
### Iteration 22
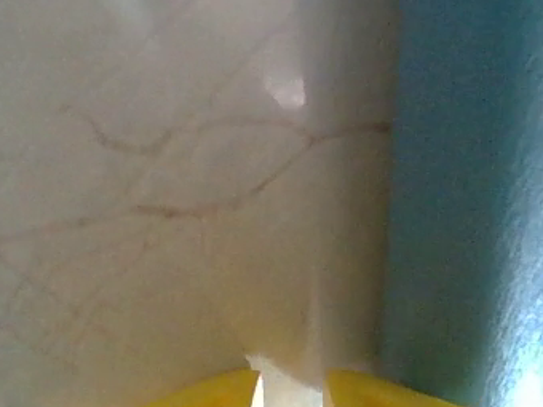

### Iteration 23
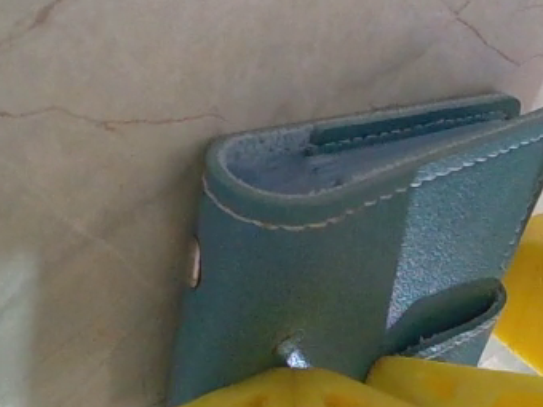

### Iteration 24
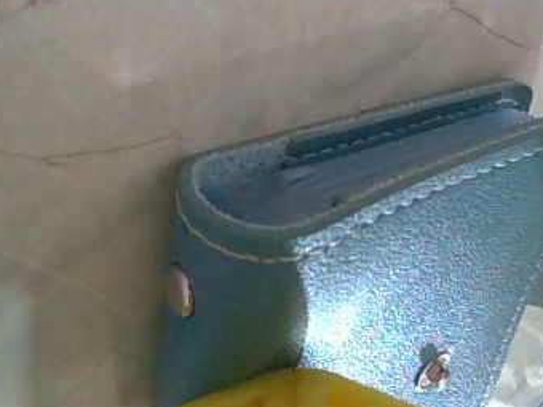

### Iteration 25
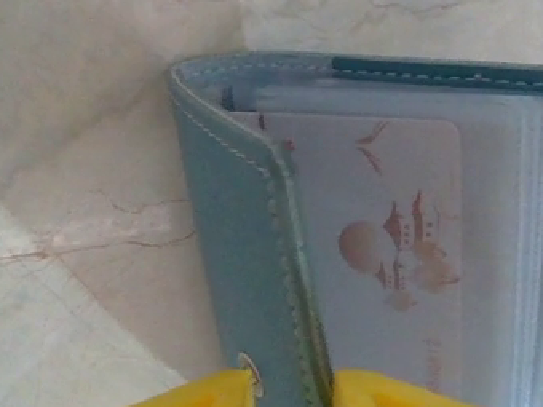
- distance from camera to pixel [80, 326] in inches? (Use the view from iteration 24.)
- 3.1 inches
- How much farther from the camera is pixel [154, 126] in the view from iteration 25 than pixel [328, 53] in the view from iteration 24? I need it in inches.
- 2.2 inches
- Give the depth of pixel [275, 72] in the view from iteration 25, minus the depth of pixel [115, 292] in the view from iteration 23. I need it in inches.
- 2.0 inches
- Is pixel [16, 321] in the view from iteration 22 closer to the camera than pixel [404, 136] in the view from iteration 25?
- yes
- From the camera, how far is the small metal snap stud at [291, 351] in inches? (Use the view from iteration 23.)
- 3.5 inches
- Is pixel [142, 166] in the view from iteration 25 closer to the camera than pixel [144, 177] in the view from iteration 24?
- no
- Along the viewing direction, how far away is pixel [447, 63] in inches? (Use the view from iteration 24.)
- 3.9 inches
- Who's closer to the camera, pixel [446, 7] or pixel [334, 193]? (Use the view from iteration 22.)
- pixel [446, 7]
